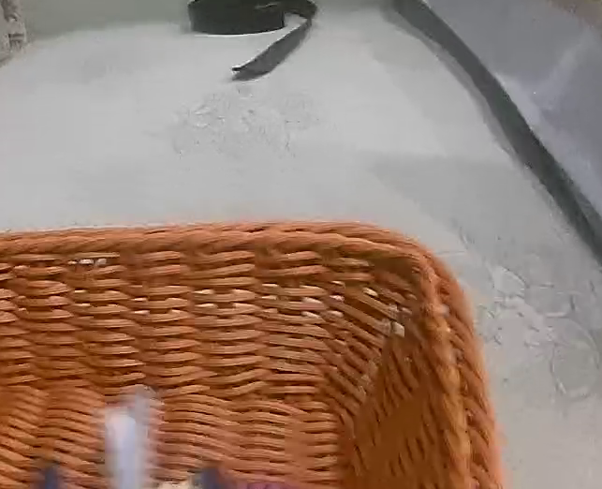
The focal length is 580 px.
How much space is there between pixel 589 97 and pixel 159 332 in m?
0.35

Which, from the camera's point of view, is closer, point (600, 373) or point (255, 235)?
point (255, 235)

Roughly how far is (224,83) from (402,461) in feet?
1.48

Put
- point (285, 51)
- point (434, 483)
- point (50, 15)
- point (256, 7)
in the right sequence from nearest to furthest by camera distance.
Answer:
point (434, 483) < point (285, 51) < point (256, 7) < point (50, 15)

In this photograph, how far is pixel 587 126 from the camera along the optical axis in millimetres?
376

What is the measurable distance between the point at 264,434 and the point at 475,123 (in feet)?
1.28

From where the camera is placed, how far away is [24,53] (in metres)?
0.78

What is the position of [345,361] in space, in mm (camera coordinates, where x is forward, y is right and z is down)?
(203, 16, 41)

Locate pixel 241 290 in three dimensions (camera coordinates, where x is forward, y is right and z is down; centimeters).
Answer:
(20.2, -2.1, 1.6)

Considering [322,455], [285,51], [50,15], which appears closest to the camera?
[322,455]

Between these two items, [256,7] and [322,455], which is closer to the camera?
[322,455]

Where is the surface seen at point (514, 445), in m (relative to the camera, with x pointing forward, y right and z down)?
(0.214, 0.091, 0.075)

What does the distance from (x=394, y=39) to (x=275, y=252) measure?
60.1 centimetres

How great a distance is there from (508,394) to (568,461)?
0.04 metres

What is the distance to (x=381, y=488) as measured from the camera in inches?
6.42

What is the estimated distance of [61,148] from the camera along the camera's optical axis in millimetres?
434

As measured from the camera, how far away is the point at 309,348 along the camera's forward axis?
0.21m

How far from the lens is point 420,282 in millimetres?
180

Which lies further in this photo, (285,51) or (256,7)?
(256,7)

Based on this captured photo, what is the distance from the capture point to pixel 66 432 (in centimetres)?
18.9

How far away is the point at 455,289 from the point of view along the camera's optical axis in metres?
0.17

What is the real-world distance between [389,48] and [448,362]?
1.946ft

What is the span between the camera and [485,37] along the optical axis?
573mm
